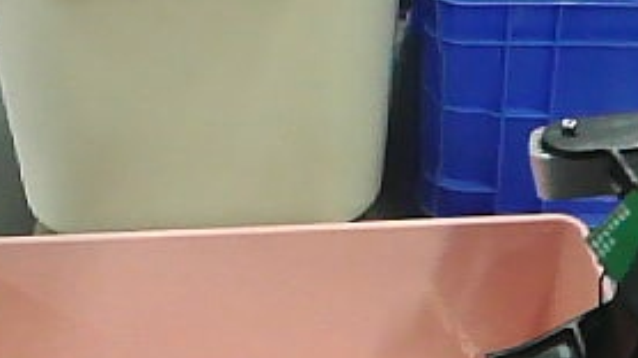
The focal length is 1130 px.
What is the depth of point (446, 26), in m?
0.67
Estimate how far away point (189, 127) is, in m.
0.67
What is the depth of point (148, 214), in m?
0.69
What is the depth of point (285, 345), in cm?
58.0
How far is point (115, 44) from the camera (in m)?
0.64
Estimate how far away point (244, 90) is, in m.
0.66
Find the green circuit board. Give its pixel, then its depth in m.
(627, 228), 0.378 m
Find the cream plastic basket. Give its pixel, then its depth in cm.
(230, 67), 65.0 cm
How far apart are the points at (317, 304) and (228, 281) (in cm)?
4.7
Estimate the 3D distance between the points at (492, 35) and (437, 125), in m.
0.08
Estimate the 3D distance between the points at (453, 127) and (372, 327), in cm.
15.7
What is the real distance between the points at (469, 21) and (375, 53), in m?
0.06
